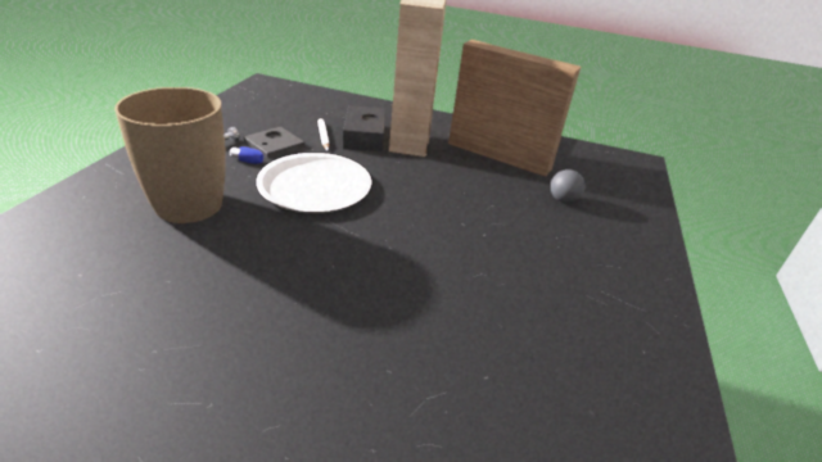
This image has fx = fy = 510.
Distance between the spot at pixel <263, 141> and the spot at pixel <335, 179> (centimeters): 13.3
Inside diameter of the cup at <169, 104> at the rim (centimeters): 9.4
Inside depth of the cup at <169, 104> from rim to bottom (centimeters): 11.6
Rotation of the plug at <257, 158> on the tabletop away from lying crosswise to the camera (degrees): 13
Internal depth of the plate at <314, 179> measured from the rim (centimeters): 0.8
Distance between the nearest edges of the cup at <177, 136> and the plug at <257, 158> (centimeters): 7.0
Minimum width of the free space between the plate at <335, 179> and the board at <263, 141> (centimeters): 2.8
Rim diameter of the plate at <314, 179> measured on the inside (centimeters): 12.9
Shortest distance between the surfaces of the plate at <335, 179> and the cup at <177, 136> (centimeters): 4.0
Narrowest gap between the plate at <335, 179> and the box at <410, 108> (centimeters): 7.6
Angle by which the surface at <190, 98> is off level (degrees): 90
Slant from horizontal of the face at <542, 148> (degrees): 90
